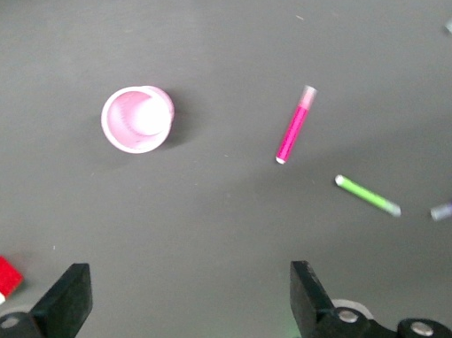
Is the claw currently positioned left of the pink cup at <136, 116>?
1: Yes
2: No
2
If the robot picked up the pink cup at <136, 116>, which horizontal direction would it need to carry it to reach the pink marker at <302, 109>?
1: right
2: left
1
